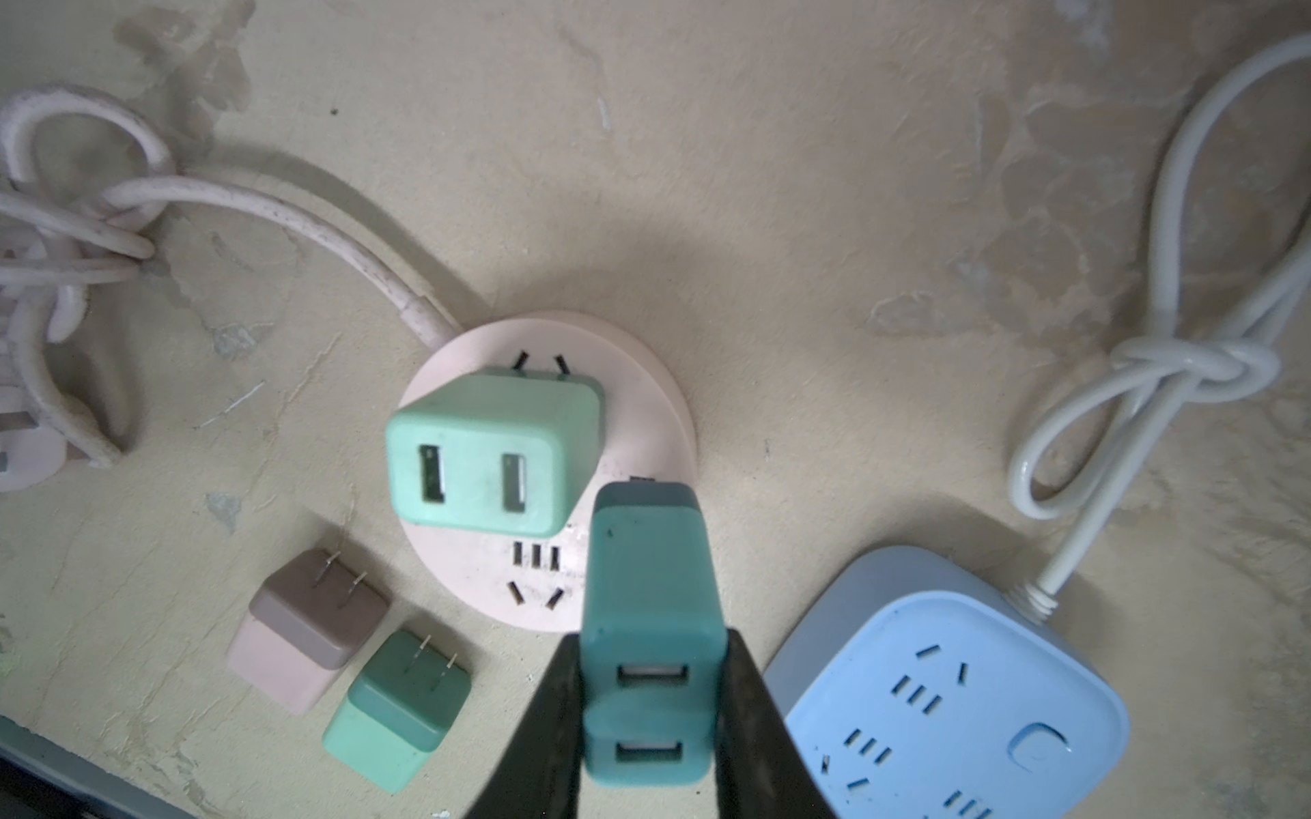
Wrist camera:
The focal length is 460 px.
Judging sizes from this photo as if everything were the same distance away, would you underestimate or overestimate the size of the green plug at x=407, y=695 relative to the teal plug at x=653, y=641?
underestimate

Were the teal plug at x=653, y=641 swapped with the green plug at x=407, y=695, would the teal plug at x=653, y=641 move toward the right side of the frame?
no

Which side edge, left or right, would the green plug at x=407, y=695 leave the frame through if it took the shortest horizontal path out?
left

